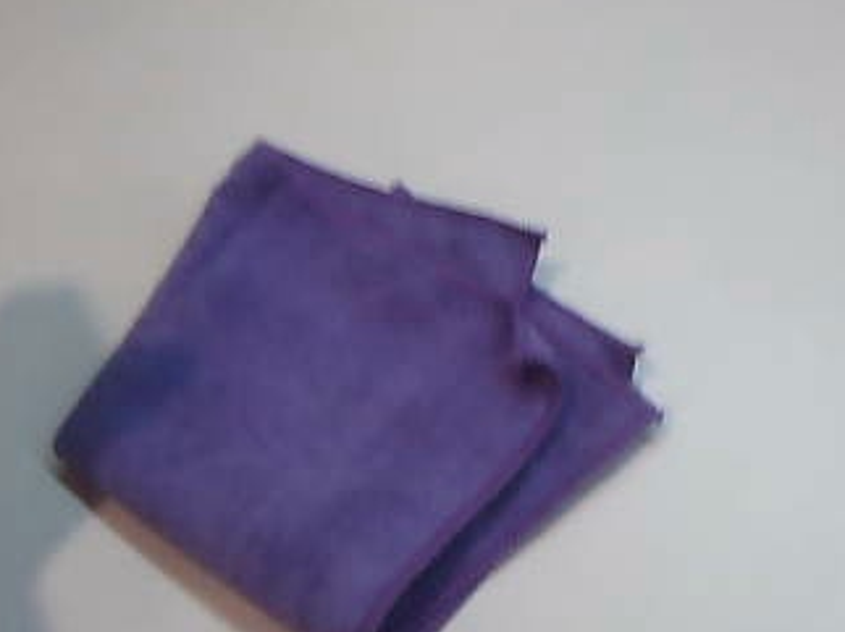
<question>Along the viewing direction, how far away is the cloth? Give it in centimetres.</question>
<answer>Depth: 42.0 centimeters.</answer>
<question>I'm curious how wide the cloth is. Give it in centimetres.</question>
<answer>16.8 centimeters, roughly.</answer>
